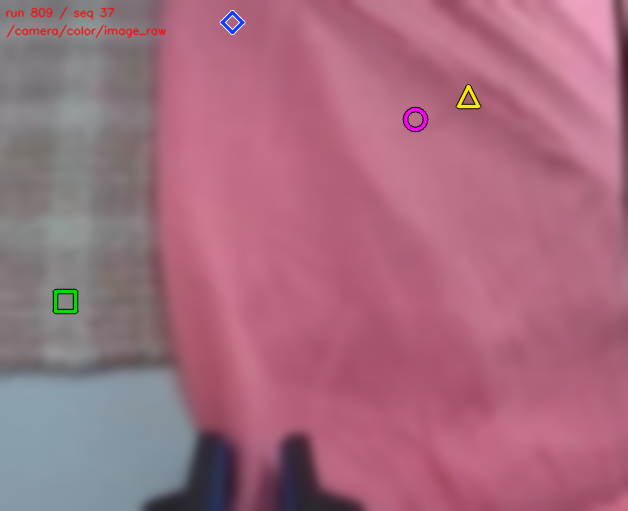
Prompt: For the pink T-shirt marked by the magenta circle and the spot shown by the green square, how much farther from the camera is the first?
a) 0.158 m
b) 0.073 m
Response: b

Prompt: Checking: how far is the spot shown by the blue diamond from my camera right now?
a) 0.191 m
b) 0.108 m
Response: a

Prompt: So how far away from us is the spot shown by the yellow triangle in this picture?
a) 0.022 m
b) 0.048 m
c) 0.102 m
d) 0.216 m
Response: d

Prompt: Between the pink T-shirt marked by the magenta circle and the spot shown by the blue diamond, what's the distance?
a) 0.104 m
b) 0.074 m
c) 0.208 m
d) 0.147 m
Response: b

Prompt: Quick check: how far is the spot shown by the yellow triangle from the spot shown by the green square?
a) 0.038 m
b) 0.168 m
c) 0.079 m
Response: b

